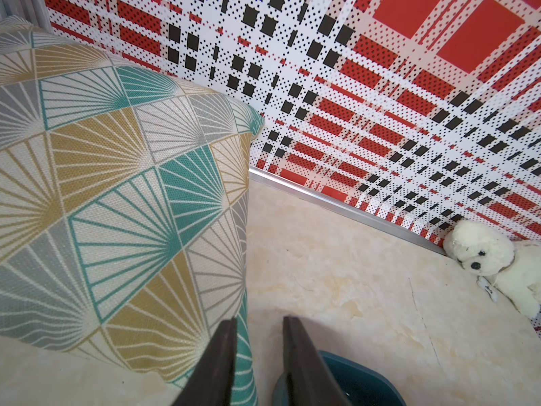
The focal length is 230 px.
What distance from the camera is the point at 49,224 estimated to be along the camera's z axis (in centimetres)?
14.5

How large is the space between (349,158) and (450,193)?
10.23 inches

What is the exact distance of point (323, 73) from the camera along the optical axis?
1.292ft

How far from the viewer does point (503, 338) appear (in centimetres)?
52.2

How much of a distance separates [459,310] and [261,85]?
1.973 feet

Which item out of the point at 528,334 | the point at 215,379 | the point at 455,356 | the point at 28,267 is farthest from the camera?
the point at 528,334

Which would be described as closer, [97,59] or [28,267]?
[28,267]

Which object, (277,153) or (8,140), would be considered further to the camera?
(277,153)

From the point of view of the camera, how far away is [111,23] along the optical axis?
359mm

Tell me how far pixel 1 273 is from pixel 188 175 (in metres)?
0.14

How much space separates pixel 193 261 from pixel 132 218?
0.184 feet

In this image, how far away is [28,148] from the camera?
159mm

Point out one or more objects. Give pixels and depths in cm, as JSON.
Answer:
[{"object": "patterned pillow", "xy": [71, 193], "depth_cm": 15.7}]

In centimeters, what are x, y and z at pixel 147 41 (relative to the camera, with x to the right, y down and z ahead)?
(-21.1, -25.7, 37.5)

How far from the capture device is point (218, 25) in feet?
1.16

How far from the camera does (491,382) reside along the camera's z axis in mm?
442

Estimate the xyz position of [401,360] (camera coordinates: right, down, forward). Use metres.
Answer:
(0.215, 0.244, 0.392)

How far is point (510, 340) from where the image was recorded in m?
0.53
